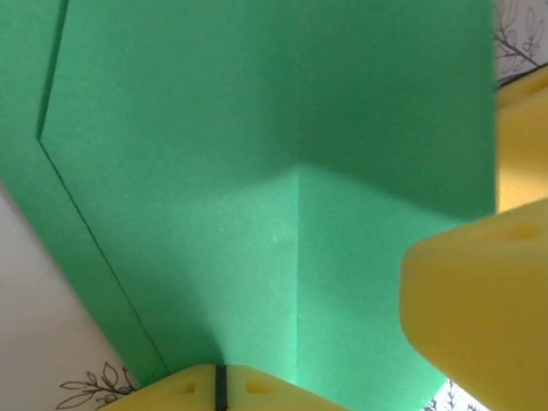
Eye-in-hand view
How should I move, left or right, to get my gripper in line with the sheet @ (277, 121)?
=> Right.
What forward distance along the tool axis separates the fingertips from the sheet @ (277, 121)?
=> 14 mm.
